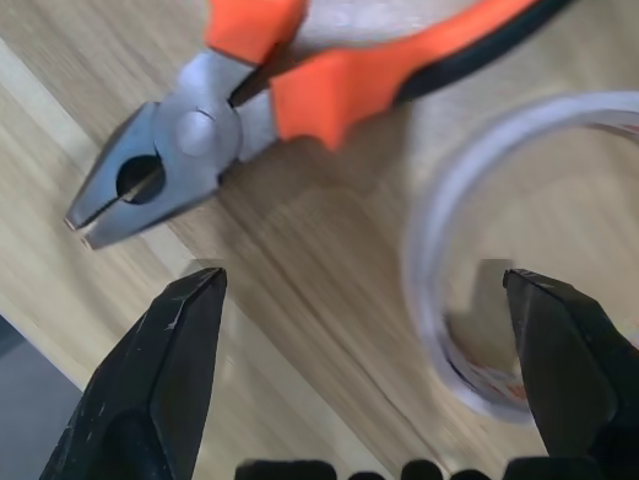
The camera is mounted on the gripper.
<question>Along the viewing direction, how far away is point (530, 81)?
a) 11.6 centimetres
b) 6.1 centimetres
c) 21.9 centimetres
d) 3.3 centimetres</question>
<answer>a</answer>
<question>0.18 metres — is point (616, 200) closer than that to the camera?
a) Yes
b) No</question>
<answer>a</answer>
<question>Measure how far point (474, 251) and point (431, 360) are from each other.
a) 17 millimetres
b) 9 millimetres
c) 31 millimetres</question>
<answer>c</answer>
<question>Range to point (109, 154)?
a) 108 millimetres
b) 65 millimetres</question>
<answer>a</answer>
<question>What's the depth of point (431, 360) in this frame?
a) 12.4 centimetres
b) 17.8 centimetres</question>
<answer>a</answer>
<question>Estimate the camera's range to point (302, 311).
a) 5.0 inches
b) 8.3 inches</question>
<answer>a</answer>
